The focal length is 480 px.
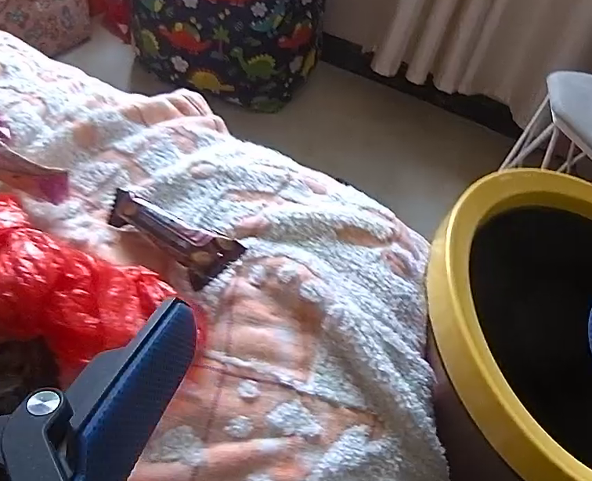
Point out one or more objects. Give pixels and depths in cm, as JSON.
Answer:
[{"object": "purple wrapper", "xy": [15, 160], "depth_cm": 22.8}, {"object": "dark brown snack wrapper", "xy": [179, 234], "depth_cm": 23.3}, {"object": "blanket", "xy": [261, 379], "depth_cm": 21.5}, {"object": "bin", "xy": [551, 473], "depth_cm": 16.7}, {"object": "crumpled red plastic bag", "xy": [11, 269], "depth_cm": 17.1}, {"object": "dinosaur-print hamper", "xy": [230, 19], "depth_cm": 99.4}]

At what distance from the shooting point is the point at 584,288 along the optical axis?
0.359 metres

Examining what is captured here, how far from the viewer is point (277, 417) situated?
205 mm

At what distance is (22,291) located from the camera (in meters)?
0.171

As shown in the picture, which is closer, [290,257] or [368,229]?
[290,257]

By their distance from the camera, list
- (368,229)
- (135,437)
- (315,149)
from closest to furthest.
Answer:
1. (135,437)
2. (368,229)
3. (315,149)

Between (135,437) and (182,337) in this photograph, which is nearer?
(135,437)

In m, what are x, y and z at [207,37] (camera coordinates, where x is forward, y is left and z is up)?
(1.042, 0.219, 0.459)

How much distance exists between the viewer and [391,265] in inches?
11.51

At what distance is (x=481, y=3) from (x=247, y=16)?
0.591 m

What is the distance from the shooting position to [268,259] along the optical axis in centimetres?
25.7

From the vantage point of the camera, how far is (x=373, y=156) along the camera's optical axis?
3.924ft

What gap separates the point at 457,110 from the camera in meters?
1.373

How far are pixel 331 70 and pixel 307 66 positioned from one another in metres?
0.208

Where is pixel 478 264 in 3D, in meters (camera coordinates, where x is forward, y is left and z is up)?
(0.326, -0.128, -0.019)

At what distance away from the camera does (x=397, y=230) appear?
1.046ft

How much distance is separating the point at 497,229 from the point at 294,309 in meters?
0.160

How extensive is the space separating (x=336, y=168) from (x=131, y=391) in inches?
42.48
